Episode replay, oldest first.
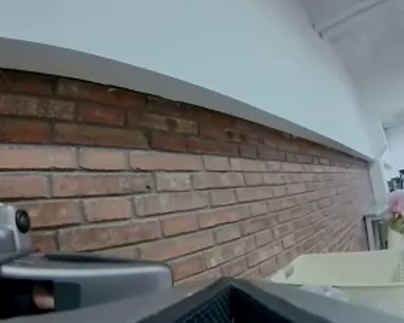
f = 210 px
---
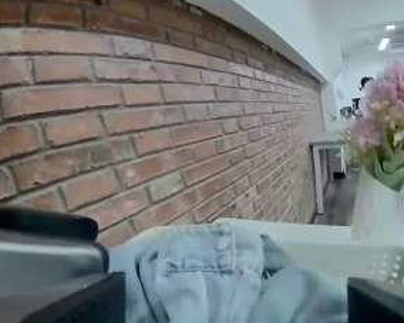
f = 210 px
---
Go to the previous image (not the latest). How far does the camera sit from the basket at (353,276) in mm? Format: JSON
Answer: {"result_mm": 515}
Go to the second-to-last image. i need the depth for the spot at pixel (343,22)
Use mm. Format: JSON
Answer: {"result_mm": 1765}
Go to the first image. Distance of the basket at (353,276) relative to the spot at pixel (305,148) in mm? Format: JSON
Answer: {"result_mm": 835}
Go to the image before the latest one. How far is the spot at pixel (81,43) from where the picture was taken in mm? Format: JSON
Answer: {"result_mm": 389}
